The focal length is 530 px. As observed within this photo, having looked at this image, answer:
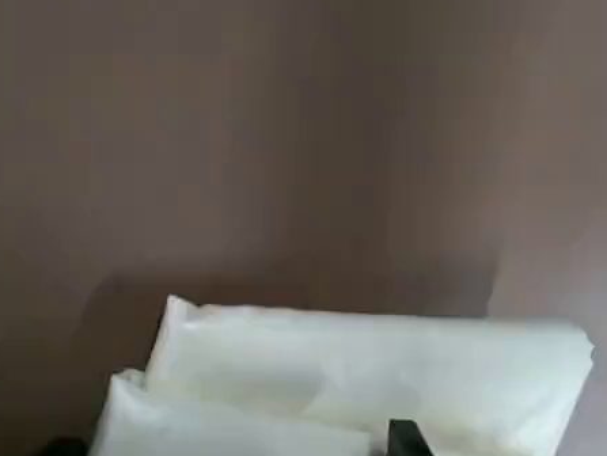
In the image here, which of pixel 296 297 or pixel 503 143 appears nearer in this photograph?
pixel 296 297

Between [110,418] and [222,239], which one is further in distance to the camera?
[222,239]

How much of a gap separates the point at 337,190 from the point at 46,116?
0.089 metres

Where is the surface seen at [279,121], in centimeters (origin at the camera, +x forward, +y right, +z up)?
(14.8, -0.7, 2.9)

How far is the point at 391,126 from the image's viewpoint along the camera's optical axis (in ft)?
0.589

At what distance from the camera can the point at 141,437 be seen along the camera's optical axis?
0.404 ft

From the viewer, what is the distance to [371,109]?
172mm

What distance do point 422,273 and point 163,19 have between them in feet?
0.435

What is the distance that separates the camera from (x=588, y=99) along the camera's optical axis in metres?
0.270

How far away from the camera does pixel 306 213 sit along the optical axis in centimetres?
16.1

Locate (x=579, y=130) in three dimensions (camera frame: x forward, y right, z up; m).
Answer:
(0.270, 0.135, 0.047)

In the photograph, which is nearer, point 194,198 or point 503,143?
point 194,198

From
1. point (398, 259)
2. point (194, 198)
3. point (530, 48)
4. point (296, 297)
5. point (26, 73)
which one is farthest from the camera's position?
point (530, 48)

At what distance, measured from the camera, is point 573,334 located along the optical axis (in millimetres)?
181

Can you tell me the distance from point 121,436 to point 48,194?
0.196 ft

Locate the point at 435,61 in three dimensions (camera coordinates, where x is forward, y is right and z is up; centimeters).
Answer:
(18.8, 4.5, 5.7)

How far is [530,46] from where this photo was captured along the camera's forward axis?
8.88 inches

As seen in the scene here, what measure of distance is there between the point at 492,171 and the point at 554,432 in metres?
0.104

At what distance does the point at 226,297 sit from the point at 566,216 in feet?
0.674

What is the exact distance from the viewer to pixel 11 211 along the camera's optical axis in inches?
4.19

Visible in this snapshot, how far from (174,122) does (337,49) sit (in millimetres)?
57

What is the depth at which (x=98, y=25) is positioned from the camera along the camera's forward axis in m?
0.112

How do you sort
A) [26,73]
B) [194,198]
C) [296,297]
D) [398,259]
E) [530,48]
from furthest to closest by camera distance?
1. [530,48]
2. [398,259]
3. [296,297]
4. [194,198]
5. [26,73]
